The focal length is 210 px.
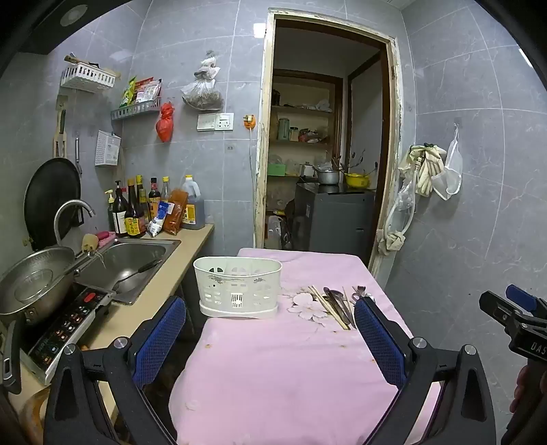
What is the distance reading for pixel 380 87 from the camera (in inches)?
44.44

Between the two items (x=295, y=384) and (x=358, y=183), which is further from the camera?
(x=358, y=183)

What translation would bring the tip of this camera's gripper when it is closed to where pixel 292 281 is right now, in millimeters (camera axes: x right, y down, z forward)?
(66, 91, 478)

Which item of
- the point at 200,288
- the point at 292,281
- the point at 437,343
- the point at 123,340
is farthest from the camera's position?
the point at 437,343

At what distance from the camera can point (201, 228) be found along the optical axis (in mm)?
955

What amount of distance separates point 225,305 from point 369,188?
1474 mm

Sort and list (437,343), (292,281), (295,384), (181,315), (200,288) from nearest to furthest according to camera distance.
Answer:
(181,315), (295,384), (200,288), (292,281), (437,343)

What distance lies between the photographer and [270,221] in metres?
2.030

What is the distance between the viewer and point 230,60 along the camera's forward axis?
72.4cm

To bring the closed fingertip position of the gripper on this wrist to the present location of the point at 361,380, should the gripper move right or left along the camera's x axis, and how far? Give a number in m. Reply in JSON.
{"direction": "right", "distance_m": 0.166}

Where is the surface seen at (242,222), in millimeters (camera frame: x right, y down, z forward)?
(-137, -81, 1038)

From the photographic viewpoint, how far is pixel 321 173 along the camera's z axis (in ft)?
5.390

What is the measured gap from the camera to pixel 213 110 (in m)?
0.808

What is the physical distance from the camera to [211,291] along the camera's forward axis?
1.398 ft

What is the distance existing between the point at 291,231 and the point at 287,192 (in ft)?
1.653

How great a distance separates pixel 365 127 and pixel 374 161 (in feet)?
1.203

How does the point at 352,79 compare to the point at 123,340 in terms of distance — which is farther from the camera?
the point at 352,79

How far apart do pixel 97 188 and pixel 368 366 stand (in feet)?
3.803

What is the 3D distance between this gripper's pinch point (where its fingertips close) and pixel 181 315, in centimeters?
5.7

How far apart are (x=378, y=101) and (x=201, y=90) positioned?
1296 mm

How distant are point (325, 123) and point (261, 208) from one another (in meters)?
1.667

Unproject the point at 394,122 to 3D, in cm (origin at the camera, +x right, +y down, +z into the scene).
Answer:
(67.6, -63.1, 87.2)

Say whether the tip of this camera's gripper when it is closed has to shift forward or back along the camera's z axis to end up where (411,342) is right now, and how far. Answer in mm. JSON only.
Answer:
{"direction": "back", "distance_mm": 65}

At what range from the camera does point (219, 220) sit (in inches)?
40.45

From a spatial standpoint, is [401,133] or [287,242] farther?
[287,242]

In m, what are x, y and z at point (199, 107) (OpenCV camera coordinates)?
(-0.312, -0.576, 0.759)

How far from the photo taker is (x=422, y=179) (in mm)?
767
